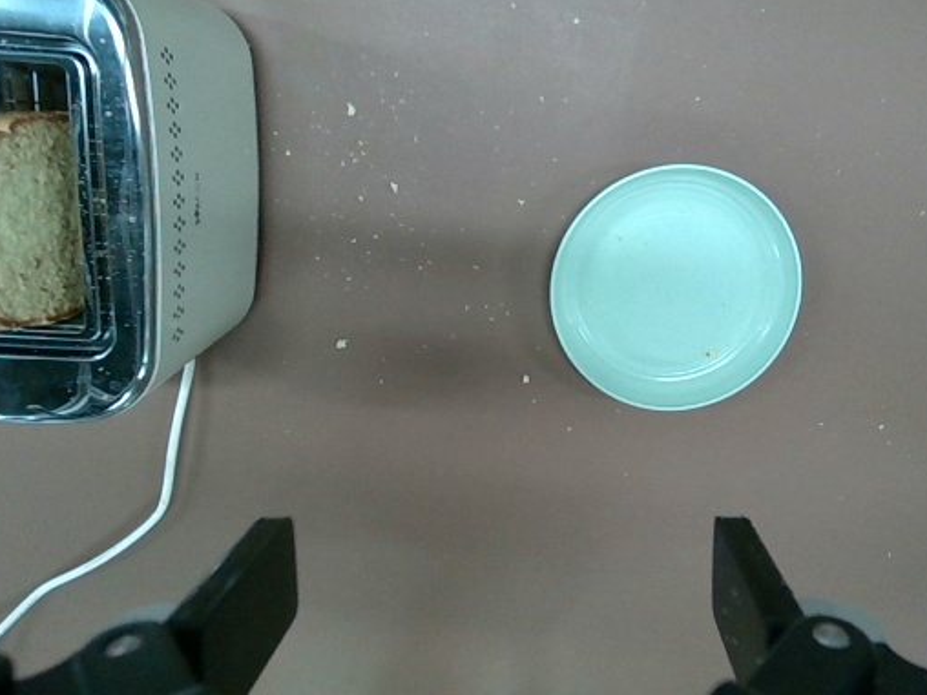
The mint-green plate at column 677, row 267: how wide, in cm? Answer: 19.7
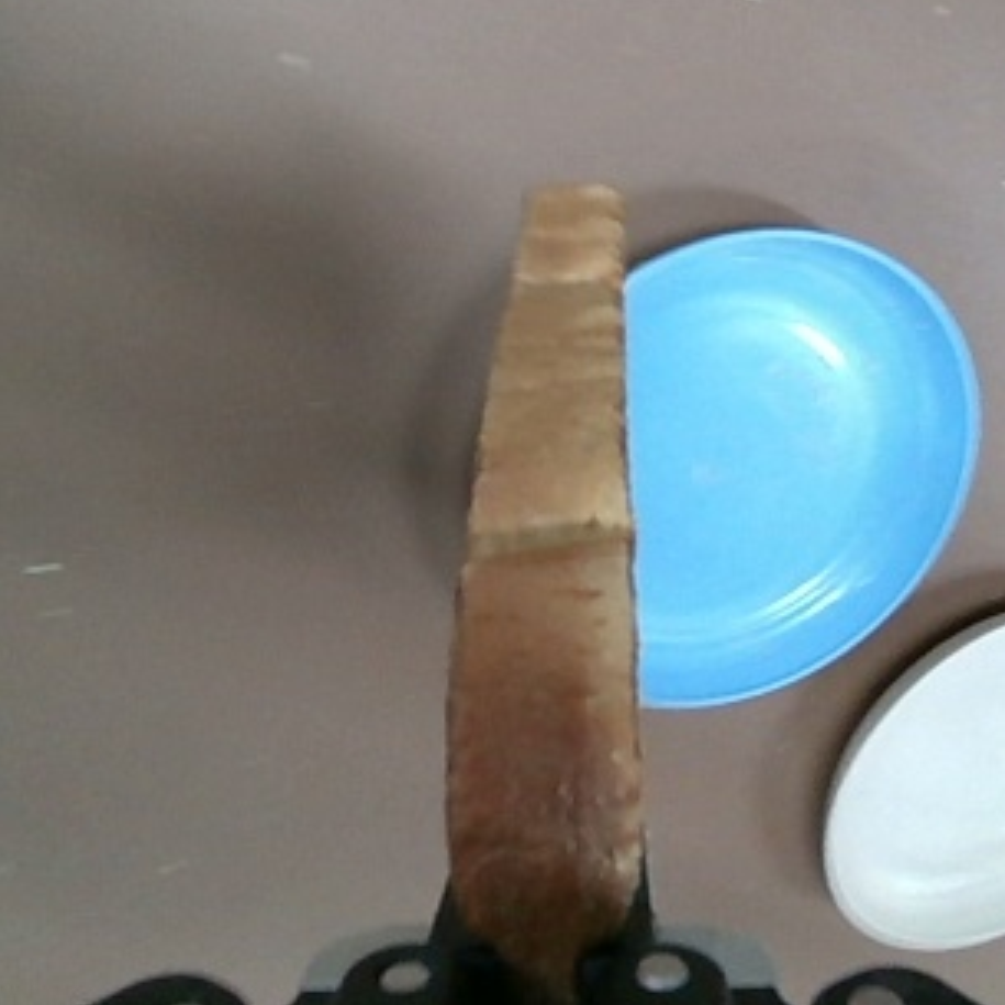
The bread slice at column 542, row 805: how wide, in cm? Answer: 1.6
